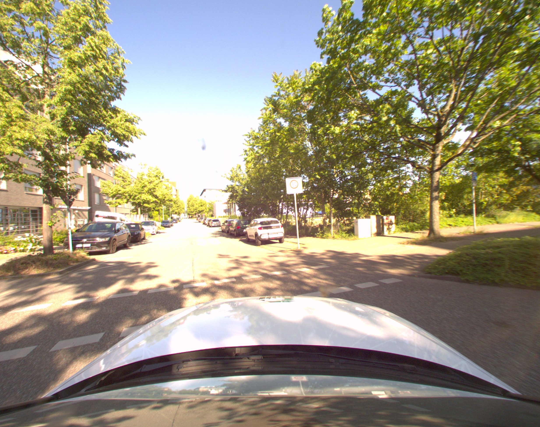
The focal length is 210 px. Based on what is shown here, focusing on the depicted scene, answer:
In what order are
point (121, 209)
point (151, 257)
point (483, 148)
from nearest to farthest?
point (151, 257) → point (483, 148) → point (121, 209)

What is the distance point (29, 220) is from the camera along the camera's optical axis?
1795 cm

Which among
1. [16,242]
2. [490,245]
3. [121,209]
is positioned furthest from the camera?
[121,209]

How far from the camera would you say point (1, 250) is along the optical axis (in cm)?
1047

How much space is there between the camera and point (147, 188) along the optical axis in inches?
808

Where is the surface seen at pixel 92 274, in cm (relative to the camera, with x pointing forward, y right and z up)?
(651, -537, -181)

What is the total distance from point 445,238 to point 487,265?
482 cm

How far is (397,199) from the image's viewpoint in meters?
12.2

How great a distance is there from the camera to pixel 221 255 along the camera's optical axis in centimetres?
895

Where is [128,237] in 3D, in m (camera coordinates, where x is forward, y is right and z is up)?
(13.52, -8.86, -1.51)

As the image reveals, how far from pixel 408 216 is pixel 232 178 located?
21539 mm

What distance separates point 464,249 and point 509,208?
2197 centimetres

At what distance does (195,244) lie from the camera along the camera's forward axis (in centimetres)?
1333

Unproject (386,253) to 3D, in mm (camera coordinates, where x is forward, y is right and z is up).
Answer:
(7296, 4051, -1381)

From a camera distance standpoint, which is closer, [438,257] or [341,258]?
[438,257]

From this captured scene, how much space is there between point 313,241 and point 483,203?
1845 cm

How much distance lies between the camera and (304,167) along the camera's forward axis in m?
11.7

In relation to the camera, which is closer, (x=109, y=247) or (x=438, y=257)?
(x=438, y=257)

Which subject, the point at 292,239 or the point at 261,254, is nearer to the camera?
the point at 261,254

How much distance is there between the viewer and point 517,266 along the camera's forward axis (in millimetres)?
4391

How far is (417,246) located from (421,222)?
5917 millimetres

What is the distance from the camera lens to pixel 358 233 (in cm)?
1097

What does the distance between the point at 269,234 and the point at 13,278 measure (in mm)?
9023
